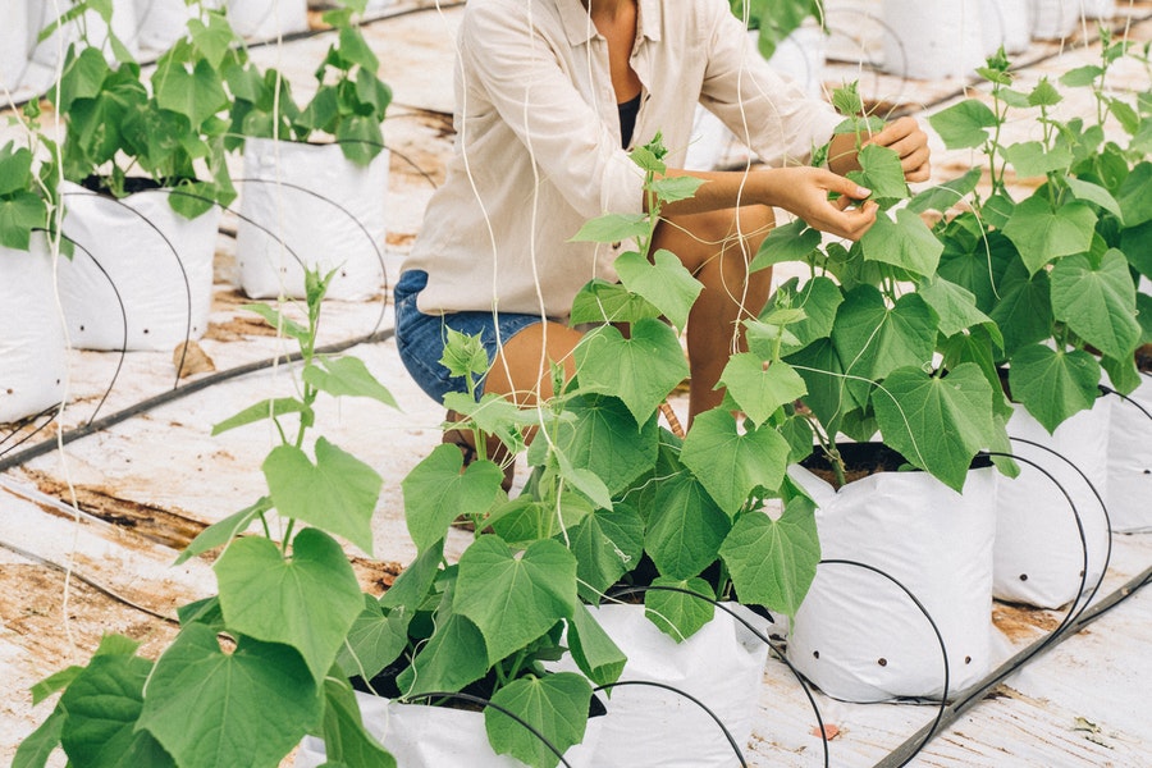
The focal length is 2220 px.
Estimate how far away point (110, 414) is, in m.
3.918
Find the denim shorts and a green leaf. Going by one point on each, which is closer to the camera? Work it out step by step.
Denim shorts: at (433, 336), depth ≈ 350.1 cm
Green leaf: at (291, 594), depth ≈ 236.4 cm
Depths: 236.4 < 350.1
Closer: green leaf
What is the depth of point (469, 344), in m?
2.732
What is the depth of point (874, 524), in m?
3.080
